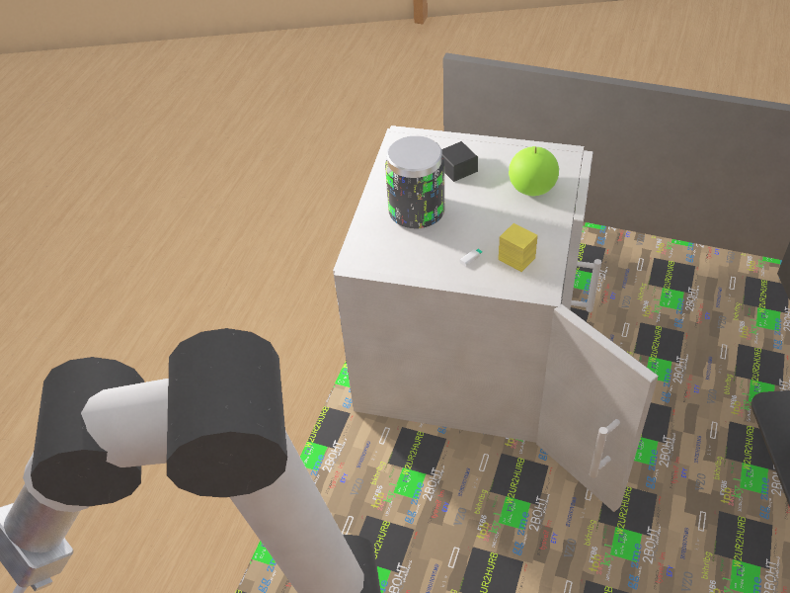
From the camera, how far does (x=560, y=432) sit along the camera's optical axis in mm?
1277

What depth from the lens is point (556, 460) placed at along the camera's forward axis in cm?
133.2

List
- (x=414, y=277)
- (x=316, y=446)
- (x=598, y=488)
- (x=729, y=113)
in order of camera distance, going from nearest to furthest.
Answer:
(x=414, y=277) < (x=598, y=488) < (x=316, y=446) < (x=729, y=113)

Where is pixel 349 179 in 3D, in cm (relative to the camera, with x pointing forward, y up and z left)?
(304.8, 40.4, 15.9)

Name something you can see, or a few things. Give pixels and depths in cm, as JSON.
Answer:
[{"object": "block", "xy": [459, 161], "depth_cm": 127.6}]

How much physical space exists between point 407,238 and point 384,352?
0.175 metres

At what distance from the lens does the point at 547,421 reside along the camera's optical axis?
129.1cm

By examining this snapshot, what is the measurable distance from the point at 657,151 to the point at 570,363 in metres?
0.710

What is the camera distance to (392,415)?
55.11 inches

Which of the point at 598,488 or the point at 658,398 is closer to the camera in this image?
the point at 598,488

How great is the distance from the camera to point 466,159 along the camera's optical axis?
1.278m

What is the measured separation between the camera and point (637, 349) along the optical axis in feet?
4.831

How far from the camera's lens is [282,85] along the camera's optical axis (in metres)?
3.440

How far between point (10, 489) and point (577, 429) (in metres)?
1.670

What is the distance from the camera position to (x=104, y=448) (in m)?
0.772

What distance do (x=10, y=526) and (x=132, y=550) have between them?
1394mm

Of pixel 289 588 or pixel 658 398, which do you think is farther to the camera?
pixel 658 398

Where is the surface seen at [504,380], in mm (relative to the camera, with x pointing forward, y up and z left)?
(1263, -119, -156)
